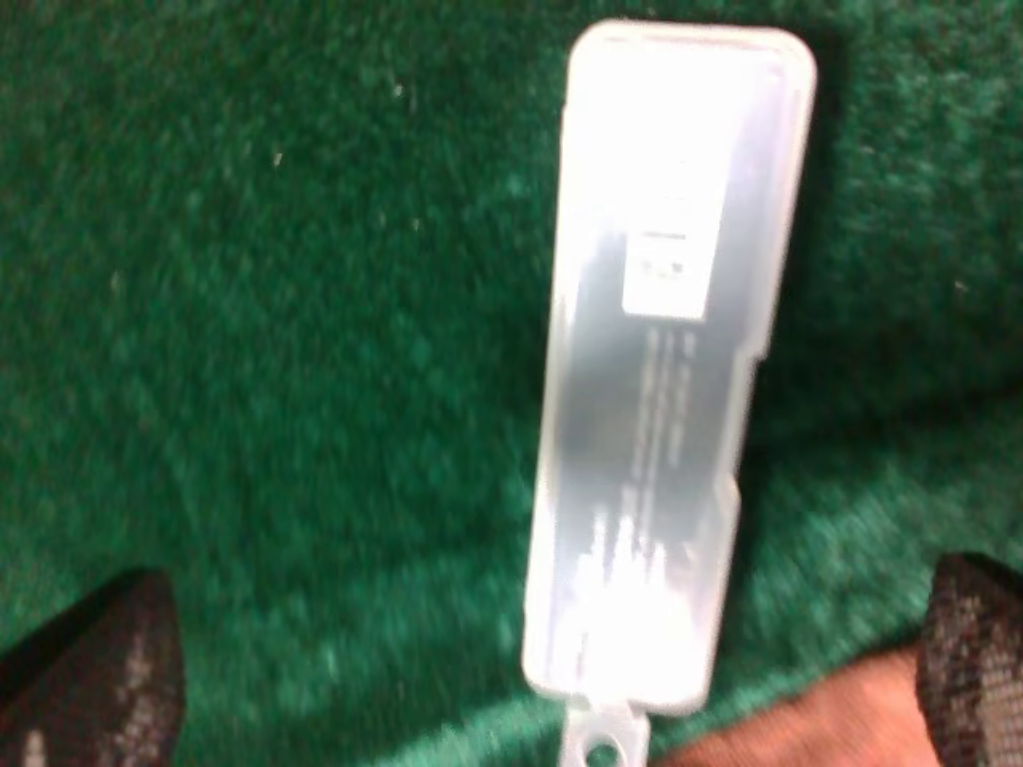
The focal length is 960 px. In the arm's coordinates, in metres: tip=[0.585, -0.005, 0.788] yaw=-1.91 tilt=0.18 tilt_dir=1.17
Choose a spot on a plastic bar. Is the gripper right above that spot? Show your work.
Plastic bar: pixel (670, 352)
Going straight down, the gripper lands at: (586, 453)
Offset right in the image ~ 0.013 m
Offset up in the image ~ 0.020 m
Image right, in the arm's axes = (cos(yaw), sin(yaw)) = (cos(-1.91), sin(-1.91)) = (-0.333, -0.943)
Image up, in the arm's axes = (-sin(yaw), cos(yaw)) = (0.943, -0.333)
Move = offset right * image right + offset up * image up = 0.013 * (-0.333, -0.943) + 0.020 * (0.943, -0.333) = (0.015, -0.019) m
New position = tip + move = (0.585, -0.005) + (0.015, -0.019) = (0.600, -0.024) m
Distance to move = sqrt(0.015**2 + (-0.019)**2) = 0.024 m
Lined up (within 0.02 m)? 0.024 >= 0.02, so no
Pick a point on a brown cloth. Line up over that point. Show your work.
Brown cloth: pixel (798, 729)
Going straight down, the gripper lands at: (586, 453)
Offset right in the image ~ 0.042 m
Offset up in the image ~ -0.062 m
Image right, in the arm's axes = (cos(yaw), sin(yaw)) = (cos(-1.91), sin(-1.91)) = (-0.333, -0.943)
Image up, in the arm's axes = (-sin(yaw), cos(yaw)) = (0.943, -0.333)
Move = offset right * image right + offset up * image up = 0.042 * (-0.333, -0.943) + (-0.062) * (0.943, -0.333) = (-0.072, -0.019) m
New position = tip + move = (0.585, -0.005) + (-0.072, -0.019) = (0.513, -0.024) m
Distance to move = sqrt((-0.072)**2 + (-0.019)**2) = 0.074 m
Already lined up (within 0.02 m)? 0.074 >= 0.02, so no
